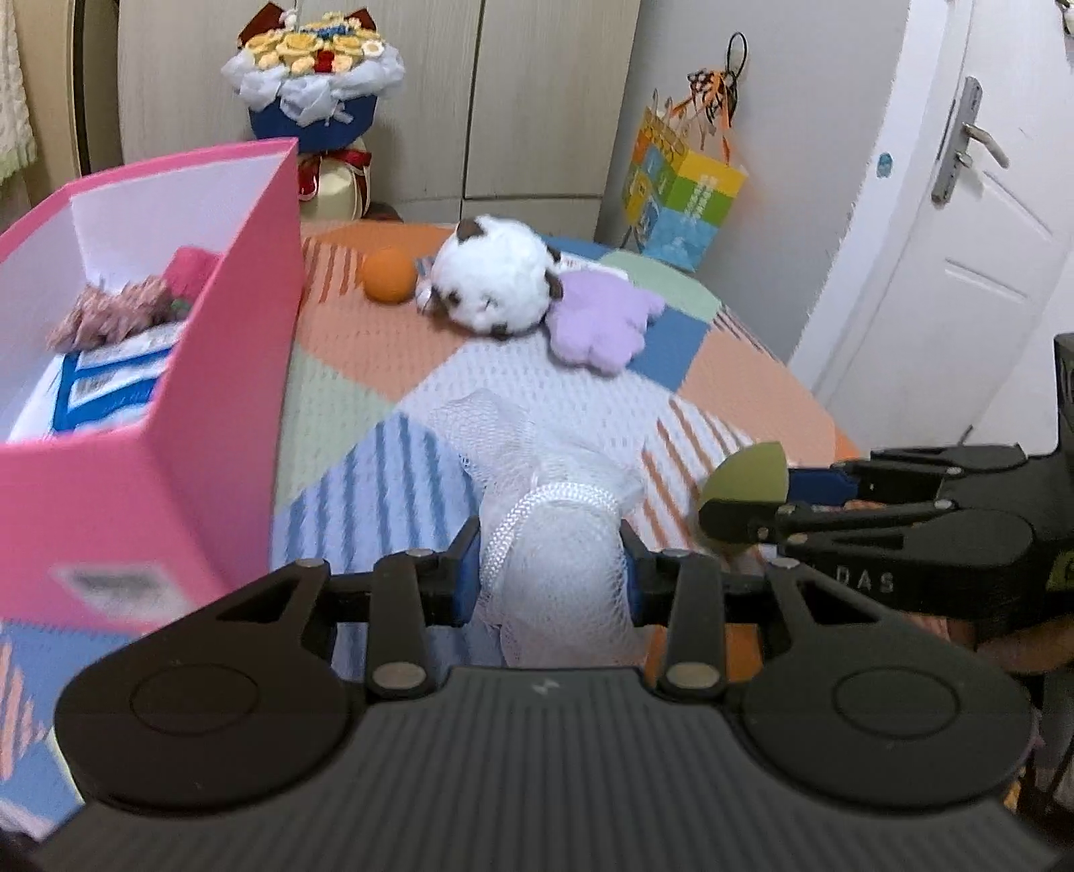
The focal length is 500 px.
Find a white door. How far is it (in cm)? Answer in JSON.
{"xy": [940, 235], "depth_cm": 57.2}
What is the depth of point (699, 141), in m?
0.68
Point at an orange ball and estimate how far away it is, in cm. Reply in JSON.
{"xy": [390, 276], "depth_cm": 32.3}
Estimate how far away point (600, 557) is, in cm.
11.6
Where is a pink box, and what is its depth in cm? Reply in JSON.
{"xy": [135, 470], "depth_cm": 8.6}
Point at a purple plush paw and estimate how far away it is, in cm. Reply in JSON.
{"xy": [601, 322], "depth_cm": 29.8}
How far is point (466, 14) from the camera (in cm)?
70.7
